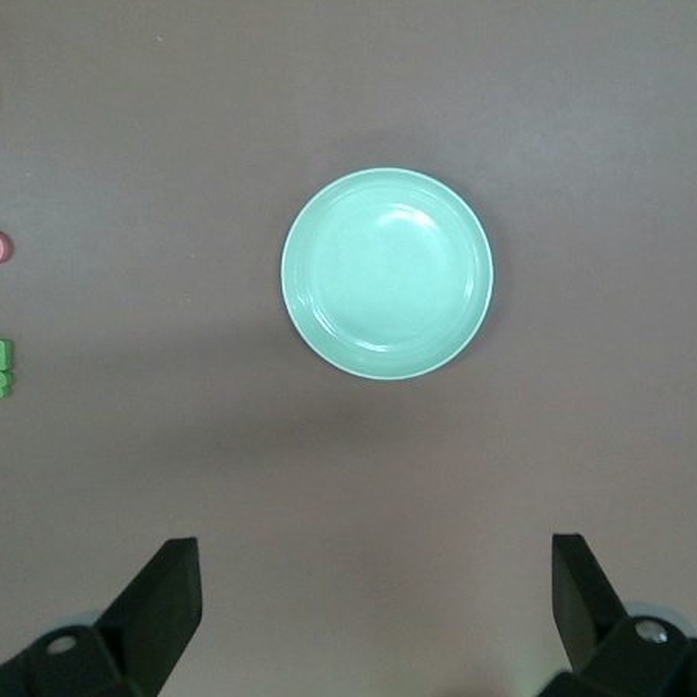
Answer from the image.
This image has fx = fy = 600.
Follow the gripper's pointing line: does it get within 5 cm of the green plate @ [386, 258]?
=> No
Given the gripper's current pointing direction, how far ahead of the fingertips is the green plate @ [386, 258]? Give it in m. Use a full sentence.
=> In the gripper's forward direction, the gap from the tips to the green plate @ [386, 258] measures 0.427 m.
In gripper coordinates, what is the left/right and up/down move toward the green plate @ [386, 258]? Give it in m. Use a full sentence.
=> Aligning the claw with the green plate @ [386, 258] in the gripper's own frame takes 0.013 m to the left and 0.080 m up.
